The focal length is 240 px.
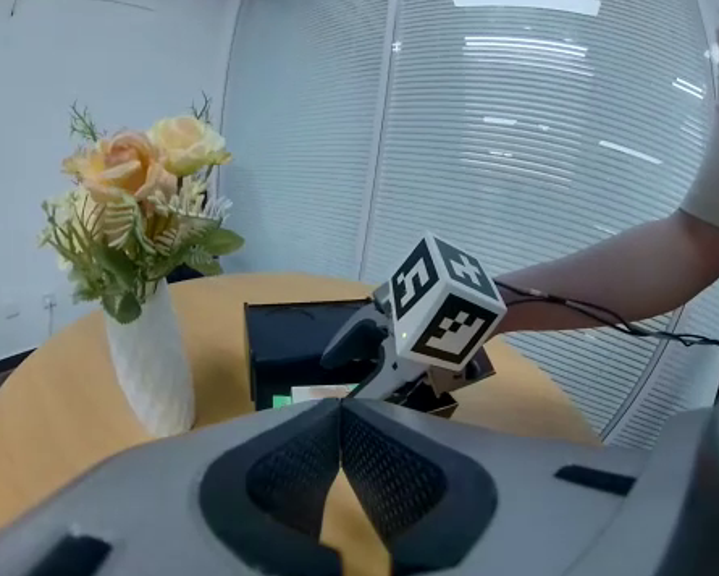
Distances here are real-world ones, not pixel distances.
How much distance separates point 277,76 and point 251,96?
203 millimetres

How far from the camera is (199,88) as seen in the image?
1092mm

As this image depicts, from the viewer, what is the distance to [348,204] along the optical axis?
0.90 meters

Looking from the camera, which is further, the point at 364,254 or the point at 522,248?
the point at 364,254

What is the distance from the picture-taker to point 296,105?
890 mm

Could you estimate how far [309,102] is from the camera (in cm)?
85.7

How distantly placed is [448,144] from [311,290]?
2.001ft

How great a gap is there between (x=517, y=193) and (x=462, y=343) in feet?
2.18

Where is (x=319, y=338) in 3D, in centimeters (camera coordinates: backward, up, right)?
(-33.5, -7.2, -5.6)

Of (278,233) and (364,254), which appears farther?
(278,233)

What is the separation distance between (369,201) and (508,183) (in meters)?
0.46

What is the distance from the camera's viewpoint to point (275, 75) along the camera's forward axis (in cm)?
89.6

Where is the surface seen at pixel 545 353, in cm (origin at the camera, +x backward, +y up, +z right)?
(-65.9, -20.4, 57.8)

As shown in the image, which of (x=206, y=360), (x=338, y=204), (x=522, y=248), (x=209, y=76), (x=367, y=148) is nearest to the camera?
(x=206, y=360)

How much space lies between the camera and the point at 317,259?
104.0cm

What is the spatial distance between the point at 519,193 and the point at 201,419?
875 millimetres

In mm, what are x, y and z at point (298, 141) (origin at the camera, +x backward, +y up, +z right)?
(-934, 636, -257)

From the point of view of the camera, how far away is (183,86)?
1.01m

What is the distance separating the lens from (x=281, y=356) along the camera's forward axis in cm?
28.7

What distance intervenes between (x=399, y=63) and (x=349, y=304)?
0.84 metres

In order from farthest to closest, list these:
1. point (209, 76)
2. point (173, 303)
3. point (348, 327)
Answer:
point (209, 76), point (173, 303), point (348, 327)

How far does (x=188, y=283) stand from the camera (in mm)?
573

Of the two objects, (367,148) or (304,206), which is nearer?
(367,148)
